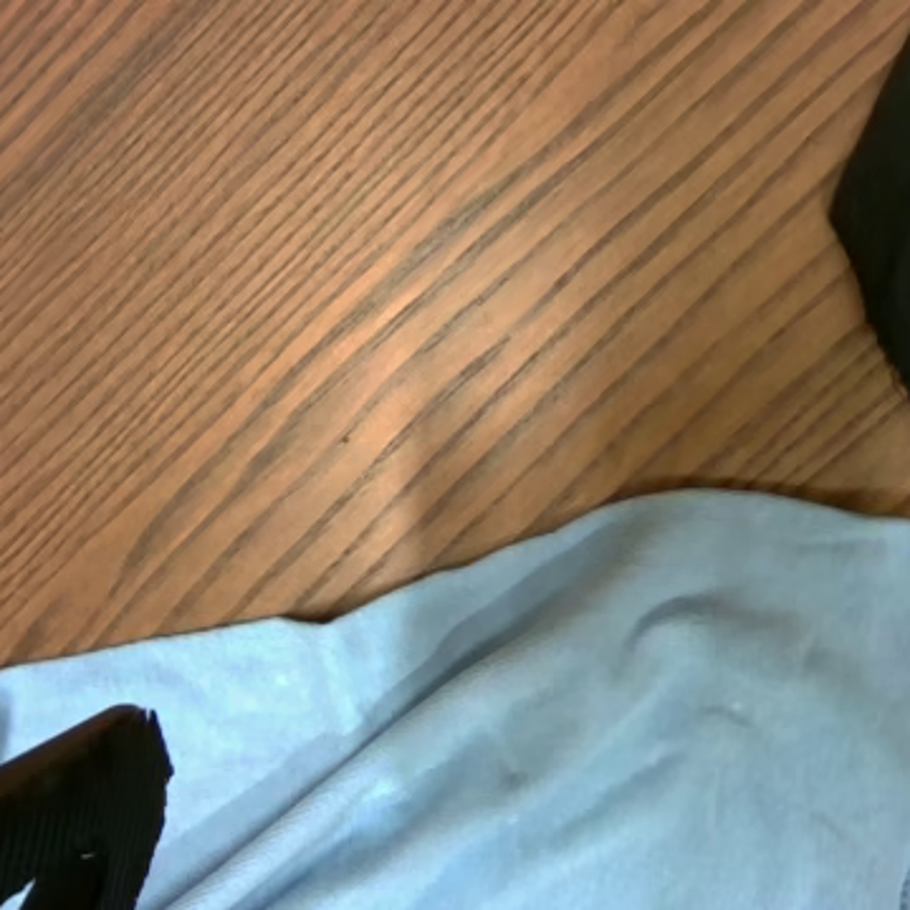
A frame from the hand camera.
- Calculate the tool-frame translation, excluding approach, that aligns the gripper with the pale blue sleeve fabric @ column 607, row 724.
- 1.6 cm right, then 8.6 cm down
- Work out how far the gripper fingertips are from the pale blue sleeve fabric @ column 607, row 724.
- 13.1 cm
